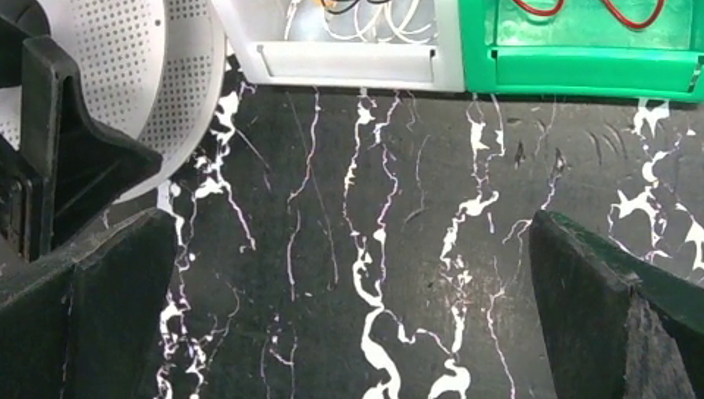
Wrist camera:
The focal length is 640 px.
Report the depth value at the spot at pixel [264, 313]. Tell me briefly.

Depth: 0.395m.

what depth is the spot at pixel [619, 18] at
Answer in a sentence.

The camera is 0.311m from the spot at pixel [619, 18].

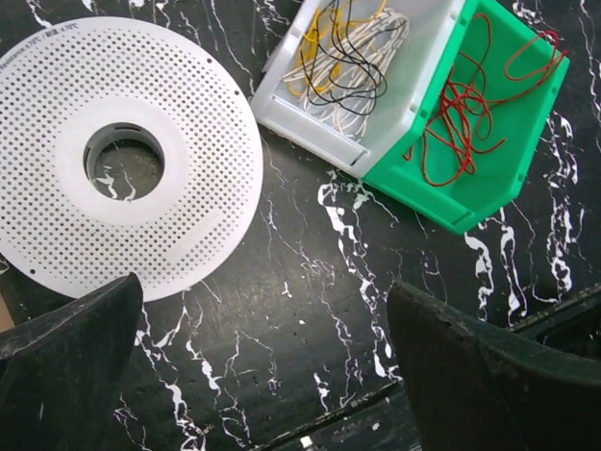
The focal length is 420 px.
Report the depth value at the spot at pixel [175, 66]. Tell me briefly.

Depth: 0.290m.

what depth is the spot at pixel [591, 319] at
Answer in a sentence.

The camera is 0.514m from the spot at pixel [591, 319].

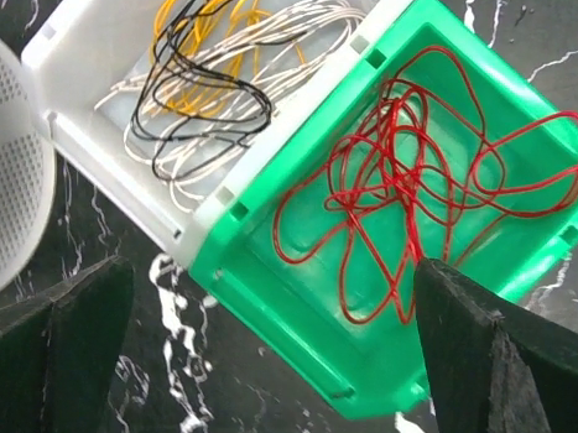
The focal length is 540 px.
Report the depth value at the spot at pixel [47, 375]. Tell me briefly.

Depth: 0.098m.

what depth is the spot at pixel [170, 110] at
Answer in a sentence.

The camera is 0.316m from the spot at pixel [170, 110].

